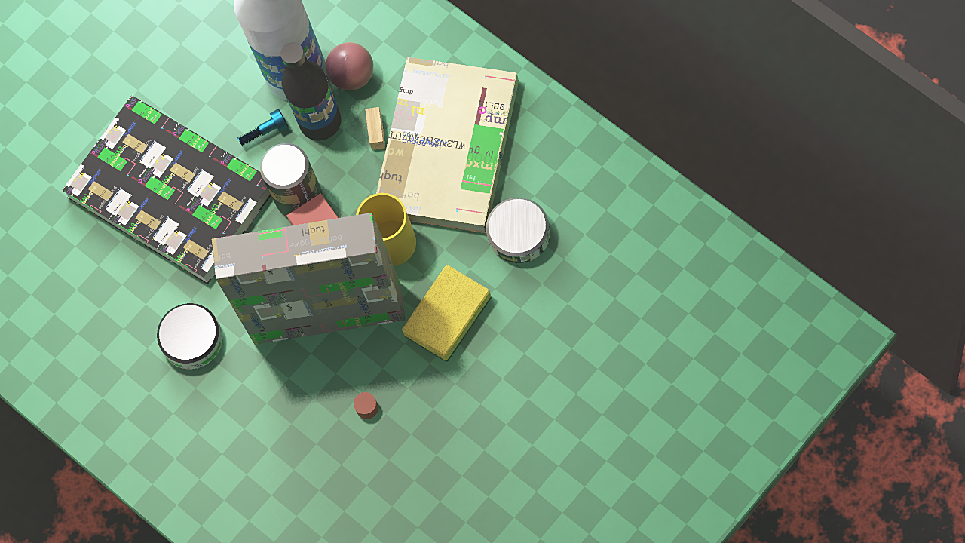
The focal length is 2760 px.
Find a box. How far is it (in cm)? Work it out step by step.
Location: (309, 278)
Edges: (224, 293), (393, 265)
Apparent size = √((393 - 224)² + (293 - 265)²) = 171 px
Real size ≈ 22.2 cm
Depth = focal length · real size / apparent size = 2760 · 22.2 / 171 = 358.3 cm
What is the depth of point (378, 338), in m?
3.72
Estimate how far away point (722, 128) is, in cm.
401.6
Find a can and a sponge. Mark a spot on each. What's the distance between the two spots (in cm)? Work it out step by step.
Can: pixel (289, 176), depth ≈ 367.8 cm
Sponge: pixel (446, 313), depth ≈ 369.0 cm
Gap across the image ≈ 27.7 cm
Depth gap = 369.0 - 367.8 = 1.2 cm
Distance = √(gap across the image² + depth gap²) = √(27.7² + 1.2²) = 27.7 cm
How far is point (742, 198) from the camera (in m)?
4.22
